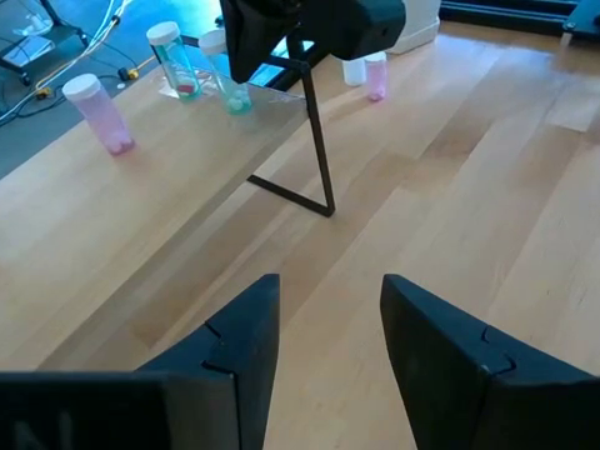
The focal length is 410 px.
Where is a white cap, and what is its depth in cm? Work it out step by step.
Position in the image: (165, 31)
Endpoints: (148, 40), (177, 26)
Size in pixels = √((177 - 148)² + (40 - 26)²) = 32 px
Real size ≈ 2.7 cm
Distance = focal length · real size / size in pixels = 410 · 2.7 / 32 = 34.6 cm
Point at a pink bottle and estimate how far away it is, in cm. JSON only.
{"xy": [84, 91], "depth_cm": 30.0}
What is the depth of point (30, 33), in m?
2.948
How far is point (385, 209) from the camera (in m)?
0.438
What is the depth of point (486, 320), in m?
0.342
